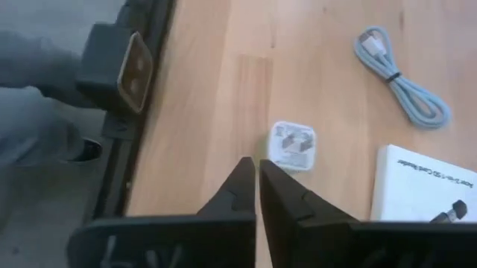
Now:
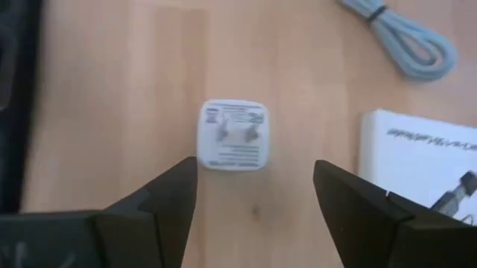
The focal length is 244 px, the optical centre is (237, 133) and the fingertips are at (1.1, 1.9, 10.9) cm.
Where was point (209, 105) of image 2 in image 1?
[278, 124]
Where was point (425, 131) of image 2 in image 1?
[426, 165]
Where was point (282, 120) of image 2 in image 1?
[323, 141]
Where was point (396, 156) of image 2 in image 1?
[403, 180]
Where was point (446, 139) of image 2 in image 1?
[442, 173]
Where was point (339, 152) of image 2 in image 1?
[361, 171]
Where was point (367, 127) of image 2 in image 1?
[382, 156]
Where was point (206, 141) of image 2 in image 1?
[274, 147]
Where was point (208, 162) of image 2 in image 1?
[275, 161]
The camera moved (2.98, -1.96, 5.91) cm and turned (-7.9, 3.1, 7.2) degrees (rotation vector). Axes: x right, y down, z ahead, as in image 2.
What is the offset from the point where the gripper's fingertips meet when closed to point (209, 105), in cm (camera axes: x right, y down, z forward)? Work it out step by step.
Same point in image 1: (278, 124)
Lens distortion: small
With the camera's turn undone = (278, 124) rotated by (7.9, -3.1, -7.2) degrees = (262, 86)
Disparity in x = 262 - 209 = 53 px
Pixels from centre = 262 - 237 = 25 px
Depth = (focal length * move right - pixels from centre * move ahead) / disparity = (244 * 2.98 - 25 * 5.91) / 53 = (727.12 - 147.75) / 53 = 579.37 / 53 = 10.9 cm
Right of the camera = (x - centre x) * depth / focal length = (209 - 237) * 10.9 / 244 = -1.3 cm
Down from the camera = (y - centre y) * depth / focal length = (105 - 133) * 10.9 / 244 = -1.3 cm
From the fingertips = (right, down, depth) - fingertips = (-1.3, -1.3, 10.9) - (1.1, 1.9, 10.9) = (-2.4, -3.2, 0.0) cm
Between the fingers? no
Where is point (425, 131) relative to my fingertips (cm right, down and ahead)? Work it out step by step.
Same point in image 1: (426, 165)
Lens distortion: small
With the camera's turn undone = (426, 165) rotated by (7.9, -3.1, -7.2) degrees = (406, 109)
Disparity in y = 109 - 131 = -22 px
Pixels from centre = 109 - 133 = -24 px
Depth = (focal length * move down - pixels from centre * move ahead) / disparity = (244 * (-1.96) - (-24) * 5.91) / (-22) = (-478.24 - (-141.84)) / (-22) = -336.4 / (-22) = 15.3 cm
Right of the camera = (x - centre x) * depth / focal length = (425 - 237) * 15.3 / 244 = 11.8 cm
Down from the camera = (y - centre y) * depth / focal length = (131 - 133) * 15.3 / 244 = -0.1 cm
From the fingertips = (right, down, depth) - fingertips = (11.8, -0.1, 15.3) - (1.1, 1.9, 10.9) = (10.7, -2.0, 4.4) cm
Between the fingers? no
